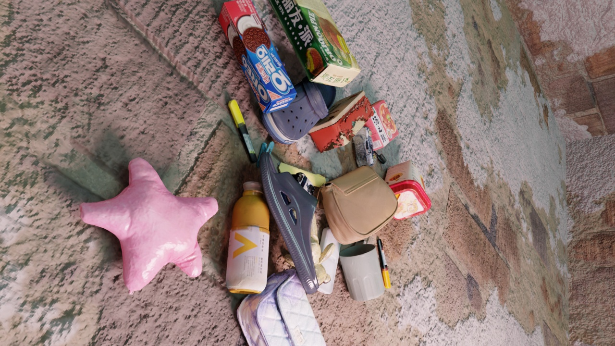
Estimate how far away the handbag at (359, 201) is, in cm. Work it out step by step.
Edge pixels: (326, 221), (391, 189)
Physical size across the view ≈ 16.2 cm
Apparent size = √((391 - 326)² + (221 - 189)²) = 72 px
Focal length ≈ 440 px
Depth = focal length × physical size / apparent size = 440 × 16.2 / 72 = 99.0 cm
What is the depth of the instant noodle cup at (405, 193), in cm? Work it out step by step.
Edge pixels: (398, 163), (414, 216)
Physical size across the view ≈ 14.5 cm
Apparent size = √((414 - 398)² + (216 - 163)²) = 55 px
Depth = focal length × physical size / apparent size = 440 × 14.5 / 55 = 116.0 cm
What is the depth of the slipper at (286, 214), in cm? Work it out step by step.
Edge pixels: (261, 153), (318, 288)
Physical size across the view ≈ 26.5 cm
Apparent size = √((318 - 261)² + (288 - 153)²) = 147 px
Depth = focal length × physical size / apparent size = 440 × 26.5 / 147 = 79.3 cm
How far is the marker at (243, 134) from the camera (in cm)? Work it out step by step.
Edge pixels: (230, 100), (255, 162)
Physical size across the view ≈ 12.5 cm
Apparent size = √((255 - 230)² + (162 - 100)²) = 67 px
Depth = focal length × physical size / apparent size = 440 × 12.5 / 67 = 82.1 cm
